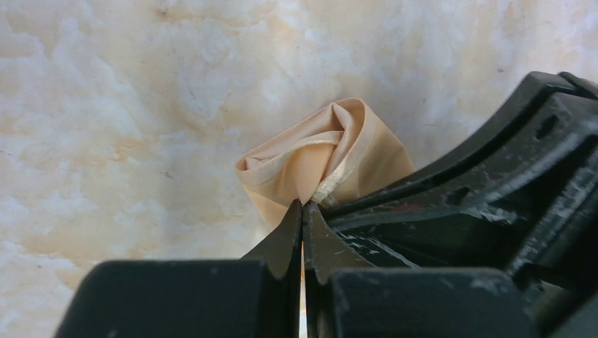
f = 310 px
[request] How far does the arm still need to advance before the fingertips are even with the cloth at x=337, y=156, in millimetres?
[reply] About 16 mm
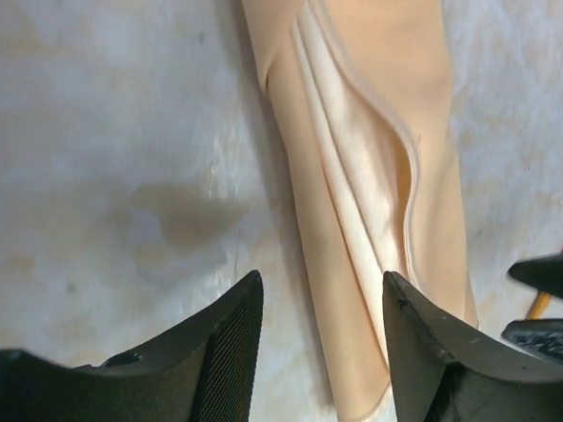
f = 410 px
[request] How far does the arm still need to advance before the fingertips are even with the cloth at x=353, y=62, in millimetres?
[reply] About 74 mm
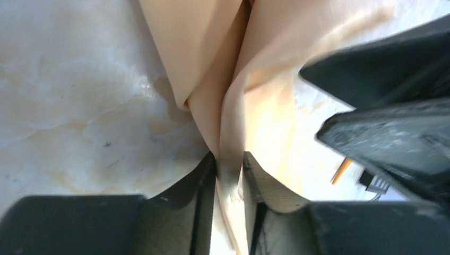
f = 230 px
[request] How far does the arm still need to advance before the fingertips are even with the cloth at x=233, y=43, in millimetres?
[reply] About 37 mm
